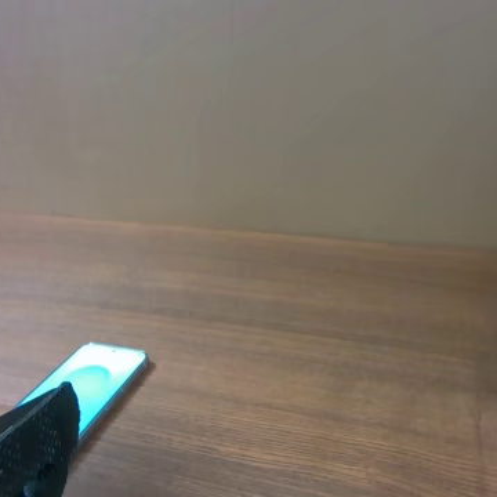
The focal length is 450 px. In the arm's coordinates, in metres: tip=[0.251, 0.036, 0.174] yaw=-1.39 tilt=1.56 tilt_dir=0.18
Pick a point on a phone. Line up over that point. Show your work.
Phone: at (101, 367)
Where the gripper would land: below the image
Offset right in the image ≈ -0.166 m
Offset up in the image ≈ 0.226 m
Image right, in the arm's axes = (cos(yaw), sin(yaw)) = (cos(-1.39), sin(-1.39)) = (0.180, -0.984)
Image up, in the arm's axes = (-sin(yaw), cos(yaw)) = (0.984, 0.180)
Move = offset right · image right + offset up · image up = -0.166 · (0.180, -0.984) + 0.226 · (0.984, 0.180) = (0.193, 0.204) m
Goal = tip + move = (0.251, 0.036) + (0.193, 0.204) = (0.444, 0.240) m
Length of the move = √(0.193² + 0.204²) = 0.281 m
Lined up before the move (within 0.02 m)? 0.281 ≥ 0.02, so no
